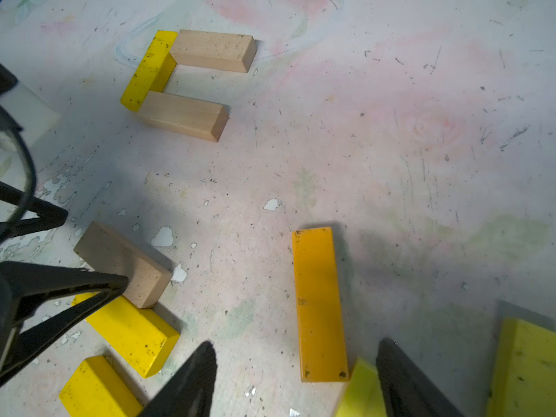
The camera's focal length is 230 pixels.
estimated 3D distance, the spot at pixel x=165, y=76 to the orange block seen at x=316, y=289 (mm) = 261
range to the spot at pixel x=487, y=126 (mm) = 174
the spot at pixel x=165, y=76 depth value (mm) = 266
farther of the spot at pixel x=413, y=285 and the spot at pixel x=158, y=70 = spot at pixel x=158, y=70
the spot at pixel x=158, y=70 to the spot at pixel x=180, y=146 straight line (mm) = 87
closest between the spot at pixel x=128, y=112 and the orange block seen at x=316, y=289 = orange block seen at x=316, y=289
